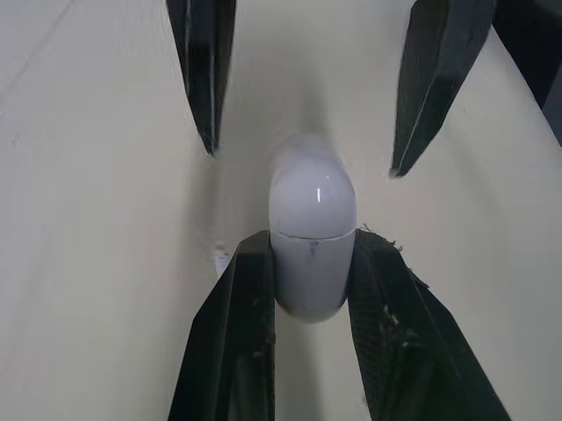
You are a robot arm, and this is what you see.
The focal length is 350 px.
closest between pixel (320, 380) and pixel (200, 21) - Pixel (200, 21).
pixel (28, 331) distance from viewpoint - 0.154 meters.
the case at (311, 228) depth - 0.073 meters.
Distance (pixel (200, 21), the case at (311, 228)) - 0.053 meters.
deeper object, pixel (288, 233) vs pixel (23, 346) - Pixel (23, 346).
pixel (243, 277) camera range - 0.069 meters.
